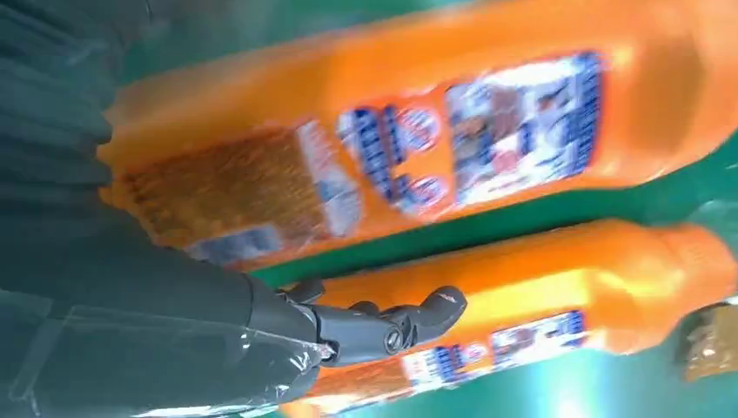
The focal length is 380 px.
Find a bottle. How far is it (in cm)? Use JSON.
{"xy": [593, 285], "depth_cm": 20.4}
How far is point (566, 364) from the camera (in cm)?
35.7
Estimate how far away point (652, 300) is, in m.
0.201
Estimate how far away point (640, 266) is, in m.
0.202
